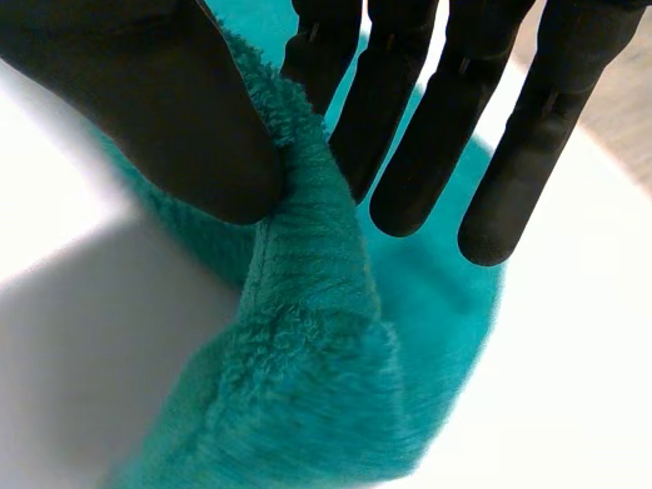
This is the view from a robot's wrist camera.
I need to know which is nearer the camera, the point at (526, 33) or the point at (563, 488). Return JSON.
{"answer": "point at (563, 488)"}
What depth would a depth sensor at the camera report for the point at (627, 343) in centimeters? Return JSON.
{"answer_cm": 32.2}
Which has the larger depth value, the point at (605, 248) or the point at (563, 455)? Return JSON.
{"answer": "point at (605, 248)"}
What's the distance to the point at (576, 204) from the camera position in centimeters? Return JSON.
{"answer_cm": 42.4}
What's the distance from my viewpoint to the point at (651, 290) in centimeters? Return JSON.
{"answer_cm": 40.2}
If you stretched a string from the point at (563, 488) straight to the point at (563, 455), how long would it be in centimeters? Return JSON.
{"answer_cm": 1.6}
